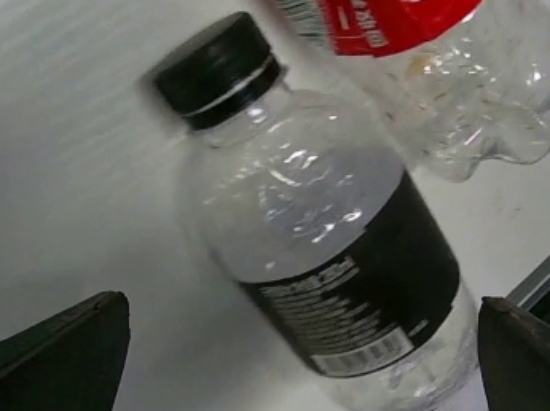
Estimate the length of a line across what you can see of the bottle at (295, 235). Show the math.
Physical span ≈ 5.9 cm
Endpoints: (237, 282), (397, 155)
Span in the image = sqrt((397 - 237)^2 + (282 - 155)^2) = 204 px
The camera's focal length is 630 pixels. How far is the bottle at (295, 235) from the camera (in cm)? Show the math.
Depth = focal length * physical span / span in the image = 630 * 5.9 / 204 = 18.2 cm
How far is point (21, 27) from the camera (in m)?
0.154
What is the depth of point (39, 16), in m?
0.156
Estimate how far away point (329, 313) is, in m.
0.175
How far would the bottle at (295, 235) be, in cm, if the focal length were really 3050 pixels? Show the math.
Depth = focal length * physical span / span in the image = 3050 * 5.9 / 204 = 88.2 cm
